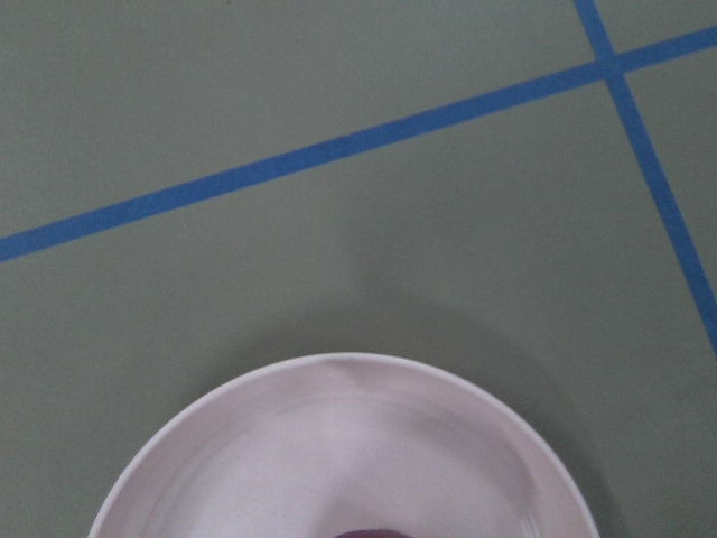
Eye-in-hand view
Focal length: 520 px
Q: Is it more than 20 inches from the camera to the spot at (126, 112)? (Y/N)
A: N.
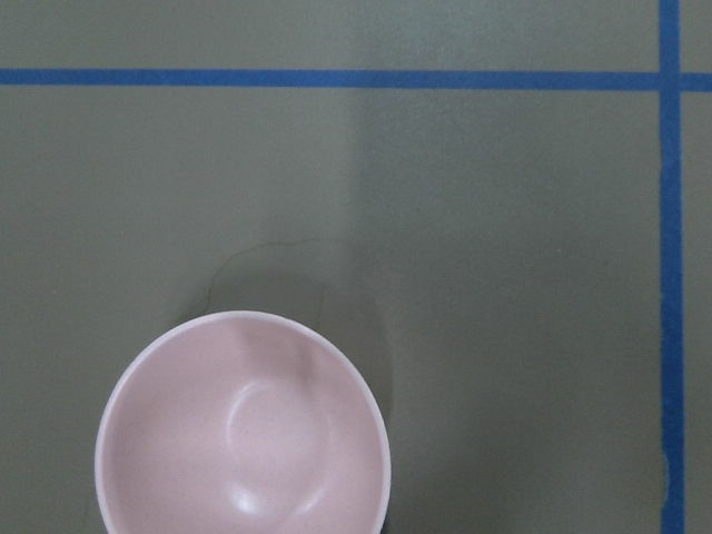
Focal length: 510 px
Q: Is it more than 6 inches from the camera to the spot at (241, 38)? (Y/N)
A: Y.
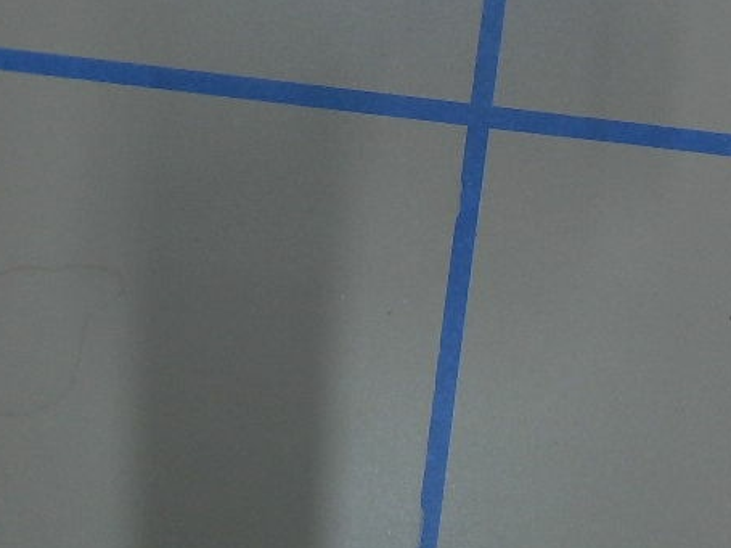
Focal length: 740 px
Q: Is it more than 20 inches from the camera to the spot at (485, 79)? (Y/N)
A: N.
